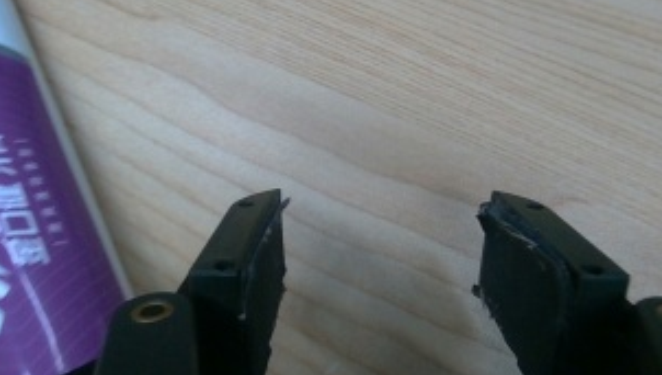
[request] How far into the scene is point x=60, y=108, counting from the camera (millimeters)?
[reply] 138 millimeters
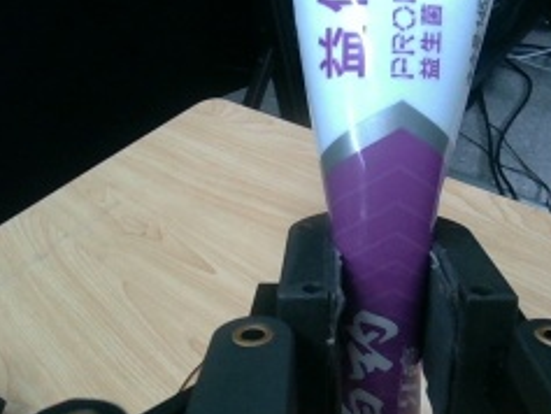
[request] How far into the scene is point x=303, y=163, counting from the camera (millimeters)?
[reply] 493 millimeters
